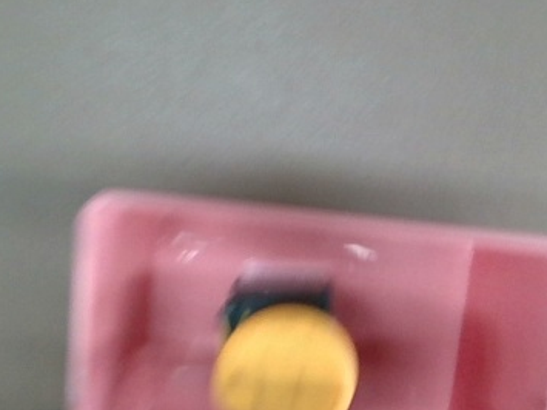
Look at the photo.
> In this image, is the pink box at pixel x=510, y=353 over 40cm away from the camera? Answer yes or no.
no
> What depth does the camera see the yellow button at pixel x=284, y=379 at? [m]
about 0.16m
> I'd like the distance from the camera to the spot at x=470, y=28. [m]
about 0.23m
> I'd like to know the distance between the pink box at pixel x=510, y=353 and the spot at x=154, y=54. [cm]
about 17cm
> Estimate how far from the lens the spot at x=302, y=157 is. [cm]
about 24cm
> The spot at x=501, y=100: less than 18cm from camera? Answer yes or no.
no
